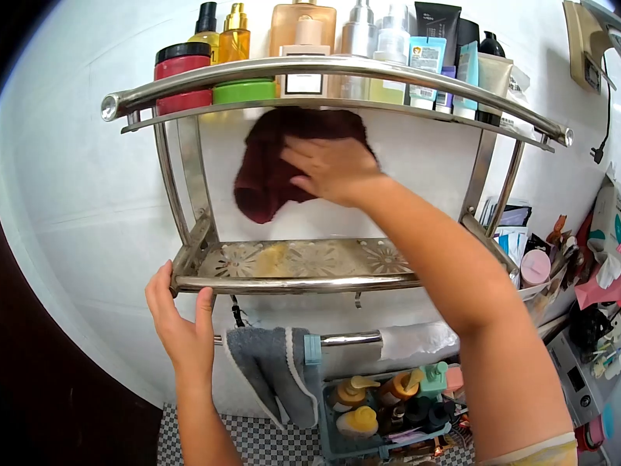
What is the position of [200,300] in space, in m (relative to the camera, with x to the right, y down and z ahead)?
(-0.124, 0.073, 0.239)

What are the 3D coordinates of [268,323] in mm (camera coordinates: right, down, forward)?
(-98, 202, 503)

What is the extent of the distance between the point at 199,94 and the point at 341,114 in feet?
0.499

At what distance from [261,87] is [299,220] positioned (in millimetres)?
221

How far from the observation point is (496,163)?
0.305 metres

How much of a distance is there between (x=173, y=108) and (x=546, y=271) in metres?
0.665

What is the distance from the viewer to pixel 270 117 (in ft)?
0.857

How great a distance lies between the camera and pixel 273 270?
31.7 centimetres

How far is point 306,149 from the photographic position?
280 millimetres

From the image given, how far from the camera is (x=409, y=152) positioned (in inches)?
12.21

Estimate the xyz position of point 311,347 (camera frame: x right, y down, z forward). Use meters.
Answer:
(-0.001, 0.161, 0.310)

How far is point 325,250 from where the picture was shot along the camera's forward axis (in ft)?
1.143

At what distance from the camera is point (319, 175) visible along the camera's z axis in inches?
11.27

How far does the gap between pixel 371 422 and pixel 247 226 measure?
0.508m

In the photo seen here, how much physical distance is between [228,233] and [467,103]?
1.269 ft

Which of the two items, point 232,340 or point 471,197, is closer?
point 232,340

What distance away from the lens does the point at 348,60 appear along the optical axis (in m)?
0.132

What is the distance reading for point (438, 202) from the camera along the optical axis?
35.9cm

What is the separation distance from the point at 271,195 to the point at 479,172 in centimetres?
33.8
